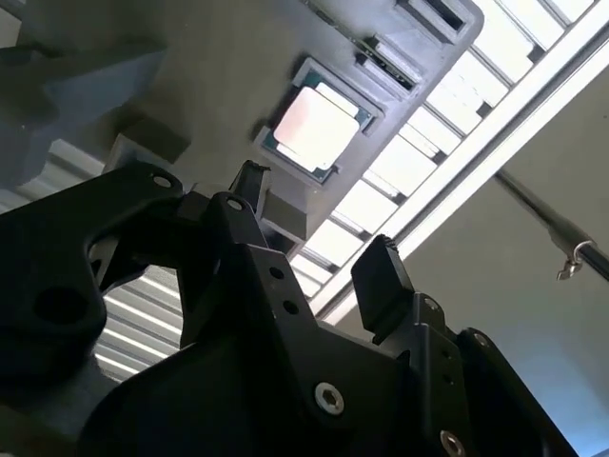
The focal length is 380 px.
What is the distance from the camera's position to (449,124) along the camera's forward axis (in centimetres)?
24.7

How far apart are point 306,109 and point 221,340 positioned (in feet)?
0.57

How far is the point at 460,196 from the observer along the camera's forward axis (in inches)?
10.76

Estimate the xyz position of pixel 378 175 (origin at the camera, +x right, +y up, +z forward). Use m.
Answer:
(0.053, 0.037, 0.266)

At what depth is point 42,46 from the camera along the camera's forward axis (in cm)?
21.7

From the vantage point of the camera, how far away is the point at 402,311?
11.7 centimetres

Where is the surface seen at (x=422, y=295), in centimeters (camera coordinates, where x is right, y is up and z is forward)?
(3.7, -2.1, 11.9)

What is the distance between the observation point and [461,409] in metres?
0.08

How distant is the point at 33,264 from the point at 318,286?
26.6 centimetres

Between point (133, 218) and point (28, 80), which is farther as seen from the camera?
point (28, 80)

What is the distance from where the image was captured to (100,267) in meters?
0.08

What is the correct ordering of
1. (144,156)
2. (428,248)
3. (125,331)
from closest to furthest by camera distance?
1. (144,156)
2. (125,331)
3. (428,248)

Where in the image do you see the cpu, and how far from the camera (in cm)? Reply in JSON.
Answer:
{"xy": [314, 127], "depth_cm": 22.7}

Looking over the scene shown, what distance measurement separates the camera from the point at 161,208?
0.09 metres

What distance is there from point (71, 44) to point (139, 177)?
177 mm

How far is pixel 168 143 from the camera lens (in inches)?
9.17

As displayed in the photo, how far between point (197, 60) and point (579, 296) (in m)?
1.68

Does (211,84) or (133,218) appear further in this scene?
(211,84)
